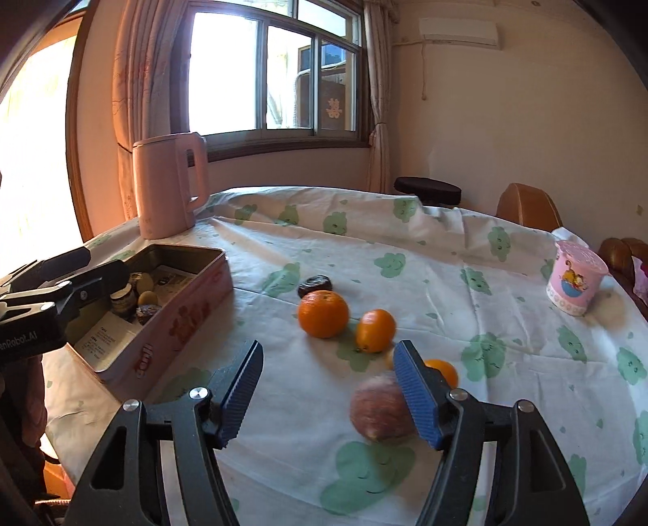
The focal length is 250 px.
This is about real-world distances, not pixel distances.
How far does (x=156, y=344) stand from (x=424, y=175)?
2.624 metres

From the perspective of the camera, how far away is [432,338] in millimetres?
215

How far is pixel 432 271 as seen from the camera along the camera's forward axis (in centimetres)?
32.1

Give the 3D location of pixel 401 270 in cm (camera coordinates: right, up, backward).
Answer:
(10.2, 1.1, -32.8)

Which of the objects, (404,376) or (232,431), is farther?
(404,376)

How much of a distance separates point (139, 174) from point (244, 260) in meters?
0.324

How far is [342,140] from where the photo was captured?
185.6cm

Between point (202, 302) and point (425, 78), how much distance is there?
107.33 inches

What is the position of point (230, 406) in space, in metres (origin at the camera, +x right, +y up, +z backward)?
(-0.032, -0.043, -0.071)

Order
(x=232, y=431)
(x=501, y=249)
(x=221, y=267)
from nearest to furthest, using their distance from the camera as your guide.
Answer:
(x=232, y=431), (x=221, y=267), (x=501, y=249)

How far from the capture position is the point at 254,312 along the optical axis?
0.249 metres

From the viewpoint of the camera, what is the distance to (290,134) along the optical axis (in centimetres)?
151.9

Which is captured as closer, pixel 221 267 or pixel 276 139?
pixel 221 267

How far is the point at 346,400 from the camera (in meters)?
0.167

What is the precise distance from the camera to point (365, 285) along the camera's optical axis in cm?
29.6

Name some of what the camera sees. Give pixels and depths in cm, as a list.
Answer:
- round oranges (324, 314): 21.1 cm
- reddish apple (379, 410): 12.1 cm
- smaller orange (375, 330): 19.9 cm

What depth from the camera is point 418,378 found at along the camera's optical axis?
84 millimetres

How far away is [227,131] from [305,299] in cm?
137.9
